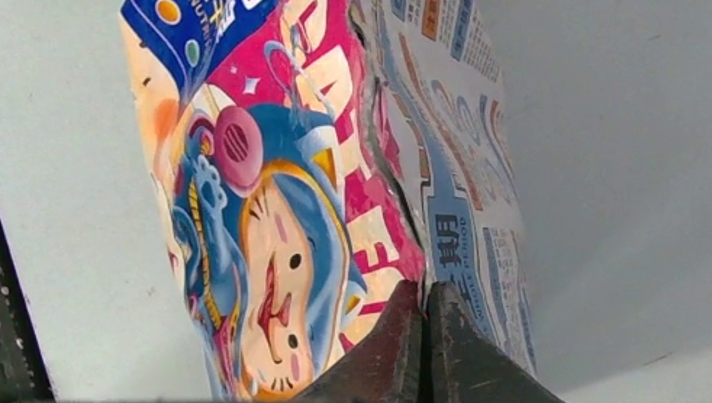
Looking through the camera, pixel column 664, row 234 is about 43.7 cm away.
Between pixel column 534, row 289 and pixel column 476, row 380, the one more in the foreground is pixel column 476, row 380.
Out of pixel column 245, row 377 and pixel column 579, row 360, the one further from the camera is pixel column 579, row 360.
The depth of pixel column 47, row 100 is 41.7 cm.
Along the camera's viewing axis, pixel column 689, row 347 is 43.0 cm out.
